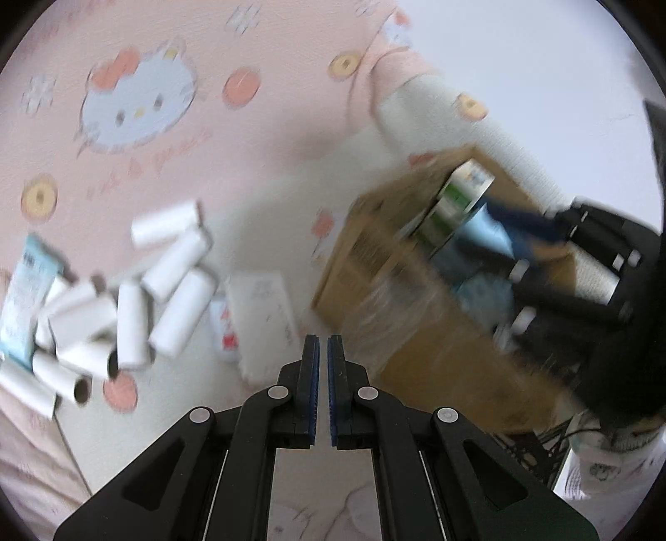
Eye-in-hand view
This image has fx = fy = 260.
Q: how much further is the flat white box seen at (262,316) than the surface at (383,202) from the cam
Report lengths in centimetres. Round it. Answer in JSON.
A: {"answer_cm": 10}
Q: Need the farther of the cardboard box seen at (416,333) and the surface at (294,63) from the camera. Answer in JSON.
A: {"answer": "surface at (294,63)"}
Q: Which is nearer to the camera, would you say: the surface at (255,435) or the surface at (279,357)? Answer in JSON.
A: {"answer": "surface at (255,435)"}
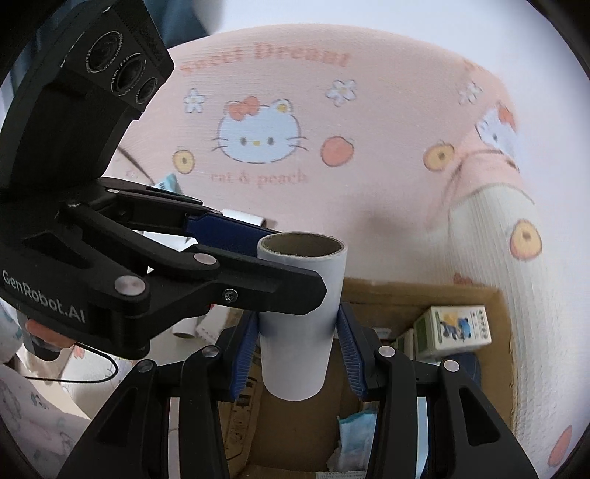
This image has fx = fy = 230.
Q: how much further is the surface at (372,156) than the box seen at (423,290) from the cam
Report lengths in centimetres. Round it. Answer in JSON.
A: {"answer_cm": 20}
Q: Need the farther of the tube seen at (295,361) and the surface at (414,353) from the camera. Answer in JSON.
A: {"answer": "surface at (414,353)"}
Q: Which is nearer to the camera, would you say: the surface at (293,423) or the surface at (261,211)? Answer in JSON.
A: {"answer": "surface at (293,423)"}
